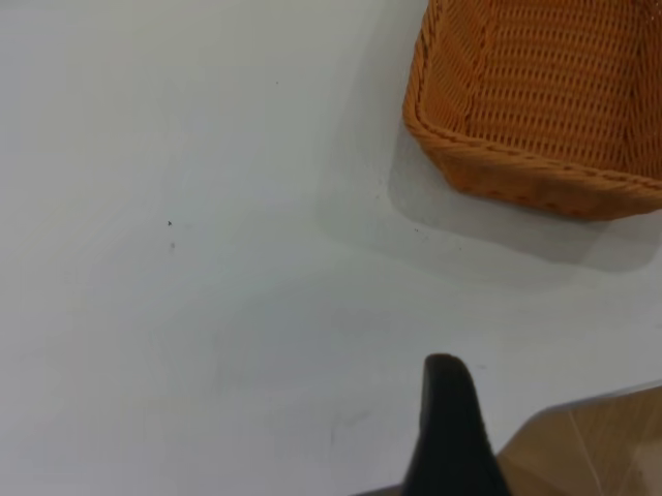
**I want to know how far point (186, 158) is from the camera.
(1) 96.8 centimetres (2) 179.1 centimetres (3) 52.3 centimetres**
(3)

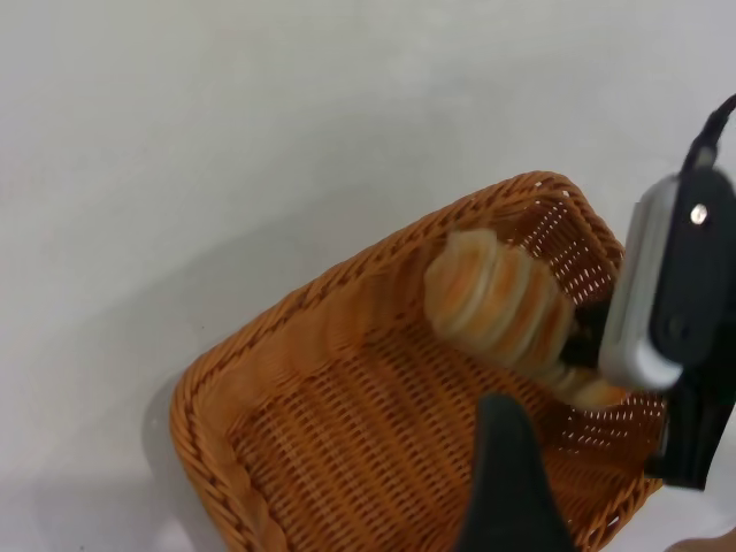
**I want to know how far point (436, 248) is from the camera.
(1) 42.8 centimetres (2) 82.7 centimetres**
(1)

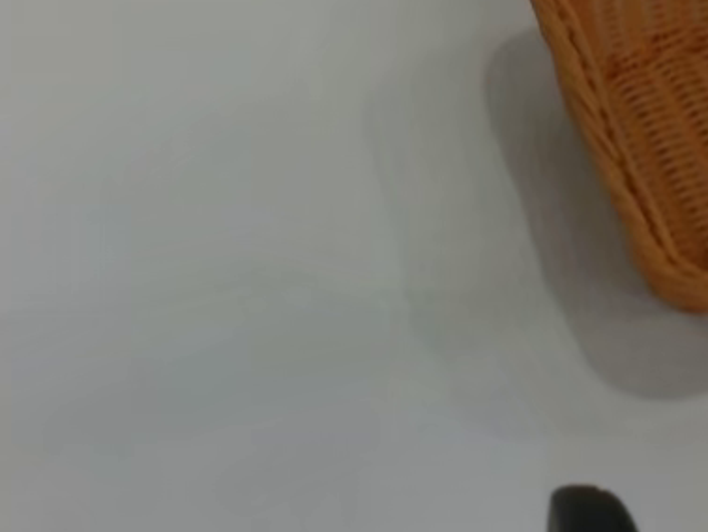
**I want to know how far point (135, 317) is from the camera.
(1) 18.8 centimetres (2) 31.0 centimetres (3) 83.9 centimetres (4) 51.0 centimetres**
(4)

